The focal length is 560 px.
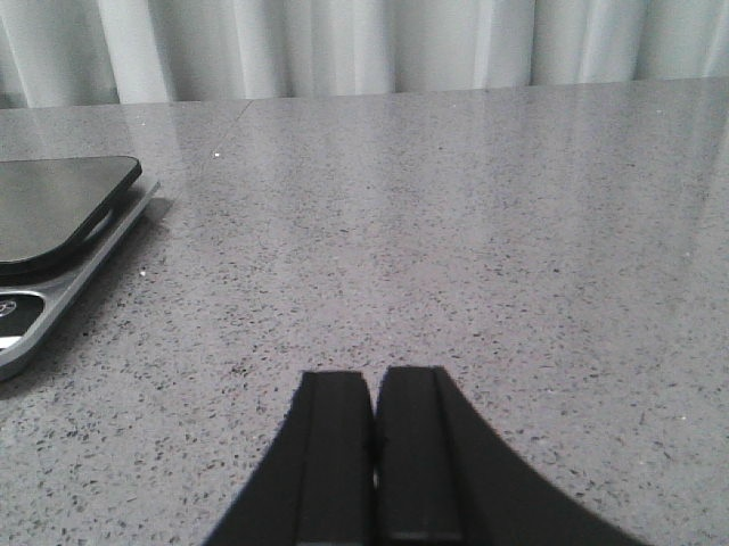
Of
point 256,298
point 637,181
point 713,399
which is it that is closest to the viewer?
point 713,399

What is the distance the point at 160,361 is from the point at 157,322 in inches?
1.24

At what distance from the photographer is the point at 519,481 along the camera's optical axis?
2.82 inches

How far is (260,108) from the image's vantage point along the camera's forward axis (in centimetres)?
62.8

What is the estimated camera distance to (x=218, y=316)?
278 mm

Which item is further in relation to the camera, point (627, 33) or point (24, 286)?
point (627, 33)

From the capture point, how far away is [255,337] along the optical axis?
0.262 meters

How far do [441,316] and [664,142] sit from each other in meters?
0.315

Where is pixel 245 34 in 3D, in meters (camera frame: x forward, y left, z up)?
(0.639, 0.131, 0.255)

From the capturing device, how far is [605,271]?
11.77 inches

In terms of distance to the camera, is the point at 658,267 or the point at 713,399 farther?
the point at 658,267

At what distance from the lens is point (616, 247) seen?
0.320 metres

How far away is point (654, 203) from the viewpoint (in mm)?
368

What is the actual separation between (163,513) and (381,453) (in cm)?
13.0

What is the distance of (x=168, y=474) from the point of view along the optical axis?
0.644 ft

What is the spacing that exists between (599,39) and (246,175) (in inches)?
17.66

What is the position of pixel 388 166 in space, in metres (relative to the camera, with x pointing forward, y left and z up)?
(0.449, -0.023, 0.075)

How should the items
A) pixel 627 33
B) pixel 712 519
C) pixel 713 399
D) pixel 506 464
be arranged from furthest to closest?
pixel 627 33 → pixel 713 399 → pixel 712 519 → pixel 506 464

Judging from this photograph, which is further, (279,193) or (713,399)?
(279,193)

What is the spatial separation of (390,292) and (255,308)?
69mm

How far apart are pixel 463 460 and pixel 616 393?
0.560 feet

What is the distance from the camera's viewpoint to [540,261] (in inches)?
12.25

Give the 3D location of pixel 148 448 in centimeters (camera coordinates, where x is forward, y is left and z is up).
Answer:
(20.7, 7.8, -6.9)
